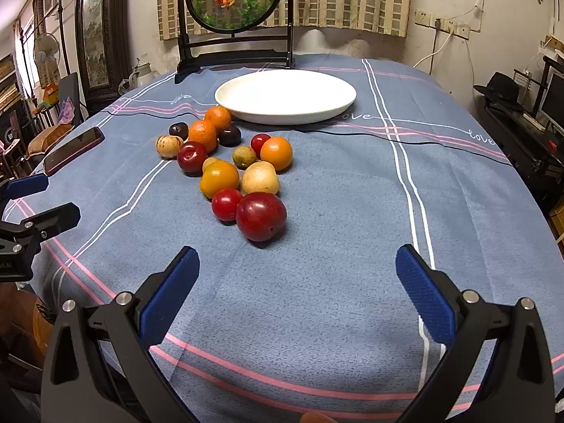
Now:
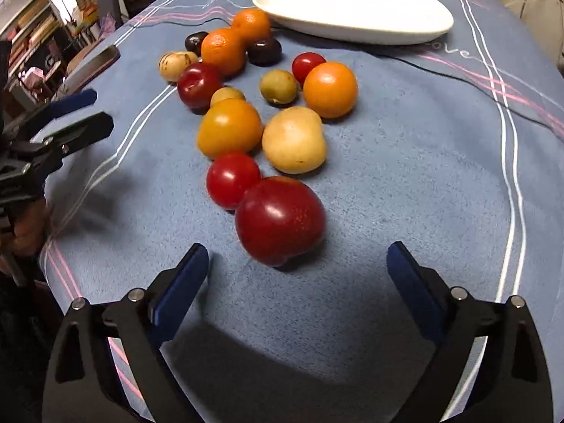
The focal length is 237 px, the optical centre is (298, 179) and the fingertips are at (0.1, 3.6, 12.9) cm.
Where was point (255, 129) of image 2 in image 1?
[236, 177]
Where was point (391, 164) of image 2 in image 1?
[318, 188]
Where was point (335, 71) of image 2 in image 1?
[278, 142]
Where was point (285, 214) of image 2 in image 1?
[267, 206]
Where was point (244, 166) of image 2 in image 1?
[235, 193]
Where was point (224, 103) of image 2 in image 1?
[215, 164]
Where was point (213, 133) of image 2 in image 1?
[211, 180]
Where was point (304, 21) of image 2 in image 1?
[253, 113]
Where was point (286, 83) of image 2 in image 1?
[249, 152]
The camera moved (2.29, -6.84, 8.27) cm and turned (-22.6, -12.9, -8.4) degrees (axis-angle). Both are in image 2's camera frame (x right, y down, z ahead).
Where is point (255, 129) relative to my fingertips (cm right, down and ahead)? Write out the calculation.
In image 1: (236, 177)
Lens distortion: small
With the camera's turn undone = (236, 177) rotated by (22.6, 12.9, 8.4) degrees = (296, 74)
Parallax in y = 74 - 129 = -55 px
Pixels from centre = 74 - 179 = -105 px
Depth = (focal length · move down - pixels from centre · move ahead) / parallax = (237 · (-6.84) - (-105) · 8.27) / (-55) = (-1621.08 - (-868.35)) / (-55) = -752.73 / (-55) = 13.7 cm
Right of the camera ≈ -2.6 cm
Down from the camera ≈ -3.0 cm
From the fingertips = (right, down, depth) - fingertips = (-2.6, -3.0, 13.7) - (0.1, 3.6, 12.9) = (-2.7, -6.6, 0.8) cm
Would closing now pinch that exact spot? no
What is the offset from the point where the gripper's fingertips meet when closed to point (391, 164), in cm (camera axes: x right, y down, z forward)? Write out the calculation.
In image 1: (318, 188)
Lens distortion: small
With the camera's turn undone = (318, 188) rotated by (22.6, 12.9, 8.4) degrees = (383, 96)
Parallax in y = 96 - 164 = -68 px
Pixels from centre = 96 - 179 = -83 px
Depth = (focal length · move down - pixels from centre · move ahead) / parallax = (237 · (-6.84) - (-83) · 8.27) / (-68) = (-1621.08 - (-686.41)) / (-68) = -934.67 / (-68) = 13.7 cm
Right of the camera ≈ 5.6 cm
Down from the camera ≈ -0.9 cm
From the fingertips = (right, down, depth) - fingertips = (5.6, -0.9, 13.7) - (0.1, 3.6, 12.9) = (5.5, -4.5, 0.8) cm
Would closing now pinch that exact spot? no
